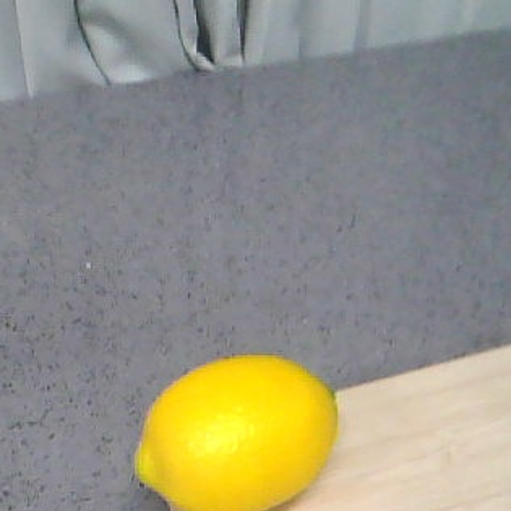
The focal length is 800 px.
width across the lemon: 6.8 cm
depth at the lemon: 30.7 cm
